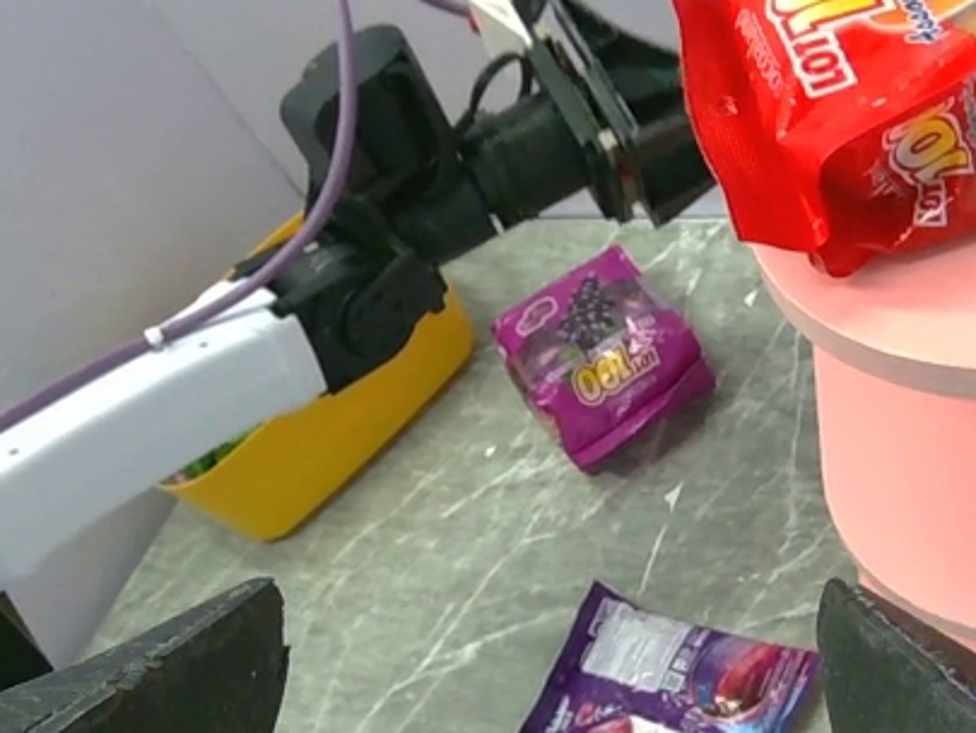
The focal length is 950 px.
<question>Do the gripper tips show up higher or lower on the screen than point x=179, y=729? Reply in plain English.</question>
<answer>The gripper tips are higher in the picture.</answer>
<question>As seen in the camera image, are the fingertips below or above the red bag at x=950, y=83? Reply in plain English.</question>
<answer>In the camera image, the fingertips are below the red bag at x=950, y=83.</answer>
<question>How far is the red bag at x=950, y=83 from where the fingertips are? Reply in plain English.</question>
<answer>approx 17.8 cm</answer>
